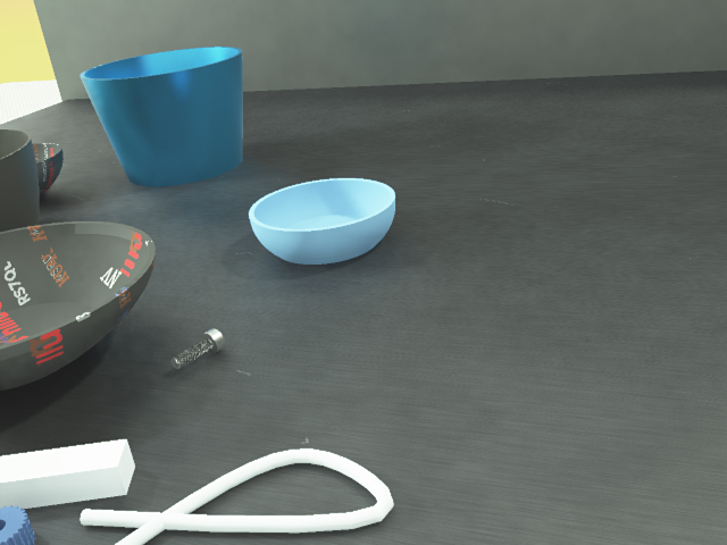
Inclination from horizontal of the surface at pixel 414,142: 0°
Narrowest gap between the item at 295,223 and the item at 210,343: 0.09 m
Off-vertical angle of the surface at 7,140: 3°
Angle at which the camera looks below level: 25°
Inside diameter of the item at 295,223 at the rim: 0.09 m
